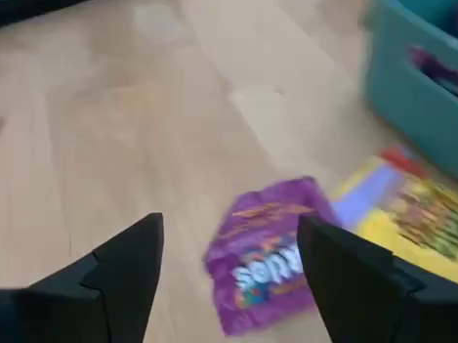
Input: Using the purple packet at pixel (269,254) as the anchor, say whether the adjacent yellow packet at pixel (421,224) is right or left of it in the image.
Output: right
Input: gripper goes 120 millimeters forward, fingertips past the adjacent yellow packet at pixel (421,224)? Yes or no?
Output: yes
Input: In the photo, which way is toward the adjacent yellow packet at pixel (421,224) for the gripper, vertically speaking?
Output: down
